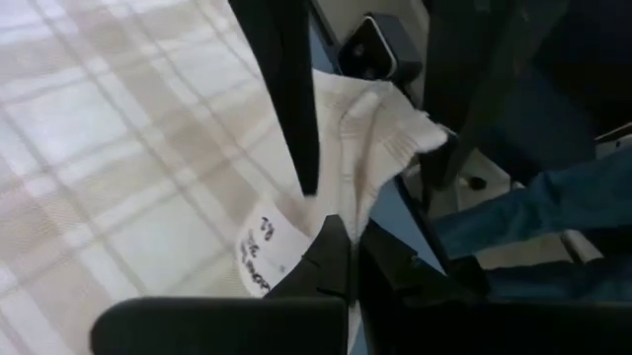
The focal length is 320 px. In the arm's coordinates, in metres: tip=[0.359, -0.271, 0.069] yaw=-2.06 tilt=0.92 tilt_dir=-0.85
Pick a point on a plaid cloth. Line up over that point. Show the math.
Plaid cloth: pixel (145, 156)
Where the gripper would land: (282, 275)
Gap right in the picture ≈ -0.077 m
Gap up in the picture ≈ 0.053 m
Picture right, in the arm's axes = (cos(yaw), sin(yaw)) = (cos(-2.06), sin(-2.06)) = (-0.470, -0.883)
Picture up, in the arm's axes = (-sin(yaw), cos(yaw)) = (0.883, -0.470)
Move = gap right · picture right + gap up · picture up = -0.077 · (-0.470, -0.883) + 0.053 · (0.883, -0.470) = (0.083, 0.043) m
Goal = tip + move = (0.359, -0.271) + (0.083, 0.043) = (0.442, -0.228) m
Length of the move = √(0.083² + 0.043²) = 0.093 m
Already lined up (within 0.02 m)? 0.093 ≥ 0.02, so no
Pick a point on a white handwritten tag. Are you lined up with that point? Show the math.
White handwritten tag: pixel (273, 245)
Where the gripper would land: (282, 275)
Gap right in the picture ≈ -0.013 m
Gap up in the picture ≈ 0.009 m
Picture right, in the arm's axes = (cos(yaw), sin(yaw)) = (cos(-2.06), sin(-2.06)) = (-0.470, -0.883)
Picture up, in the arm's axes = (-sin(yaw), cos(yaw)) = (0.883, -0.470)
Move = gap right · picture right + gap up · picture up = -0.013 · (-0.470, -0.883) + 0.009 · (0.883, -0.470) = (0.014, 0.007) m
Goal = tip + move = (0.359, -0.271) + (0.014, 0.007) = (0.373, -0.264) m
Length of the move = √(0.014² + 0.007²) = 0.016 m
Lined up (within 0.02 m)? 0.016 < 0.02, so yes
